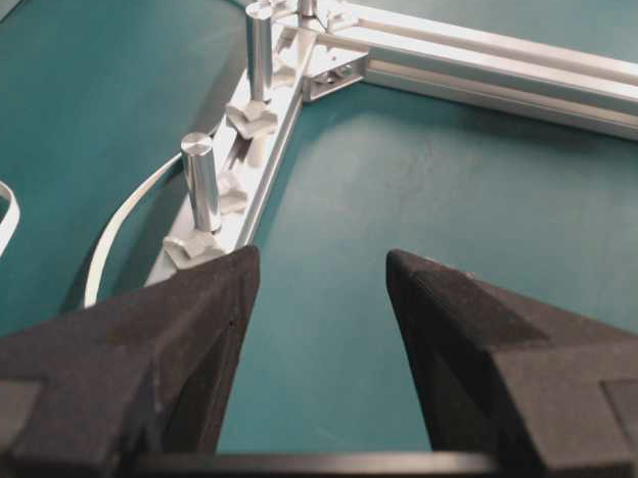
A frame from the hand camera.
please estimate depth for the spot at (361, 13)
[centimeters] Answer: 36.1
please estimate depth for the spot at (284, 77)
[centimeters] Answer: 32.8
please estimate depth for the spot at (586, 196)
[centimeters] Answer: 34.1
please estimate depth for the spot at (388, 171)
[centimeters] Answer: 34.0
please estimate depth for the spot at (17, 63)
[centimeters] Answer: 36.3
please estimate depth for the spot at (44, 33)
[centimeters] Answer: 37.8
